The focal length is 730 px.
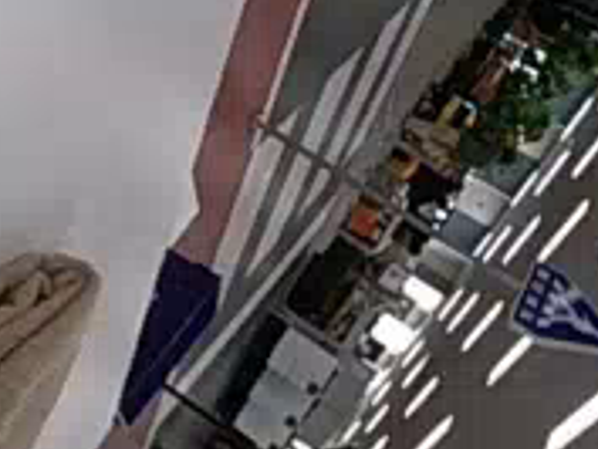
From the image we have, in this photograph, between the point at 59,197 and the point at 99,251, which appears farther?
the point at 99,251

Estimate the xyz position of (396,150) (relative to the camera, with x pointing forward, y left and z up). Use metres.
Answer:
(9.336, -1.216, 0.951)

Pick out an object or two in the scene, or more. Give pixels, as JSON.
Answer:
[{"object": "towel", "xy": [21, 342]}]

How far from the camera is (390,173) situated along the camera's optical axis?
9316 mm

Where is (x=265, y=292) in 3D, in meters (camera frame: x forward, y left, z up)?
(7.584, 0.360, -0.678)

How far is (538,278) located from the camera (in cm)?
360.1

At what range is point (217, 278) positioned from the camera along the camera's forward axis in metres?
2.474

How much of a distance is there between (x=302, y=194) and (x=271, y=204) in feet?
2.580

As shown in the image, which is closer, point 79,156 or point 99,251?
point 79,156

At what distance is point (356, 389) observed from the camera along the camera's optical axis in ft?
29.513

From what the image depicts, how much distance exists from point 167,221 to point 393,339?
29.000 feet

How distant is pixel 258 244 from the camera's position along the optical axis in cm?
580.3

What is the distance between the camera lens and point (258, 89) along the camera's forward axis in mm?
3677

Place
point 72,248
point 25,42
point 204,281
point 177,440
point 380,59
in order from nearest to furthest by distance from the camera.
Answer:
point 25,42 < point 72,248 < point 204,281 < point 380,59 < point 177,440

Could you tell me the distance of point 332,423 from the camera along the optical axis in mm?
8935

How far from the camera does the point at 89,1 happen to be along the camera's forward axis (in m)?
0.353

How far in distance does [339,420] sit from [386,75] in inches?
170.35

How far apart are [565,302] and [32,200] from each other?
342.6cm
